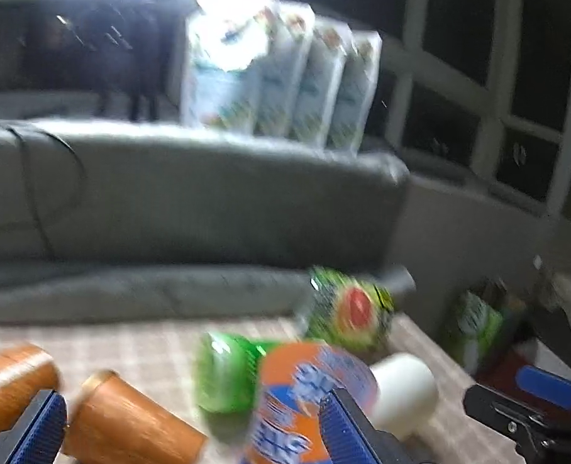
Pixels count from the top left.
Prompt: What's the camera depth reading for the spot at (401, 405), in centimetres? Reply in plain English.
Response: Roughly 28.3 cm from the viewpoint.

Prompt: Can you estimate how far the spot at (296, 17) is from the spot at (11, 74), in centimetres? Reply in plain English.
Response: Best guess: 87.1 cm.

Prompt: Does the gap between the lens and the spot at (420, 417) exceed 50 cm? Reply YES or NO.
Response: NO

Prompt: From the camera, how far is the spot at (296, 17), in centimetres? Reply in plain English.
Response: Roughly 53.2 cm from the viewpoint.

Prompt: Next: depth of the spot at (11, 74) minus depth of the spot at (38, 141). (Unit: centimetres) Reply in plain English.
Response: Around 53.4 cm deeper.

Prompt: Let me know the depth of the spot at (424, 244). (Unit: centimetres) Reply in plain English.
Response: It's roughly 66.0 cm from the lens.

